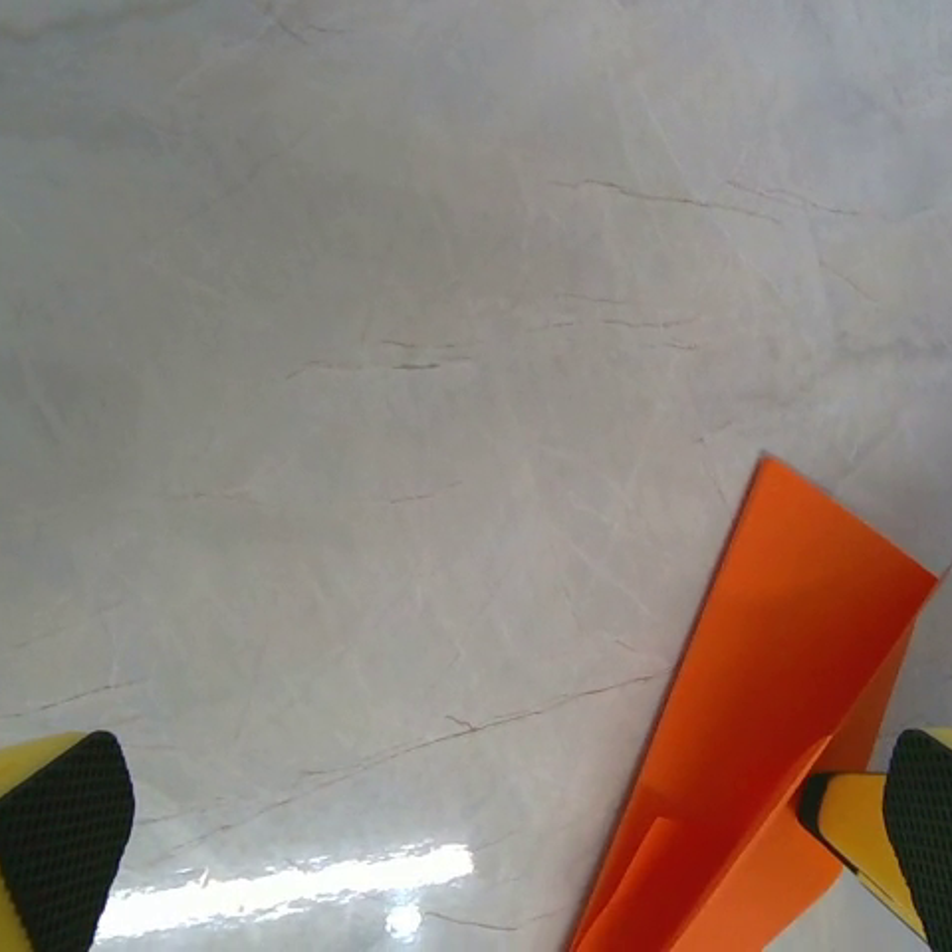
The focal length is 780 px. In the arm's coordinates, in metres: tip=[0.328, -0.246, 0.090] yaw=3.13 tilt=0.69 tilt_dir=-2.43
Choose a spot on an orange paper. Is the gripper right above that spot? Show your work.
Orange paper: pixel (780, 693)
Spot straight below the gripper: (312, 652)
Offset right in the picture ≈ 0.133 m
Offset up in the picture ≈ -0.028 m
Picture right, in the arm's axes = (cos(yaw), sin(yaw)) = (cos(3.13), sin(3.13)) = (-1.000, 0.012)
Picture up, in the arm's axes = (-sin(yaw), cos(yaw)) = (-0.012, -1.000)
Move = offset right × picture right + offset up × picture up = 0.133 × (-1.000, 0.012) + (-0.028) × (-0.012, -1.000) = (-0.133, 0.030) m
New position = tip + move = (0.328, -0.246) + (-0.133, 0.030) = (0.195, -0.216) m
Distance to move = √((-0.133)² + 0.030²) = 0.136 m
Lined up (within 0.02 m)? 0.136 ≥ 0.02, so no
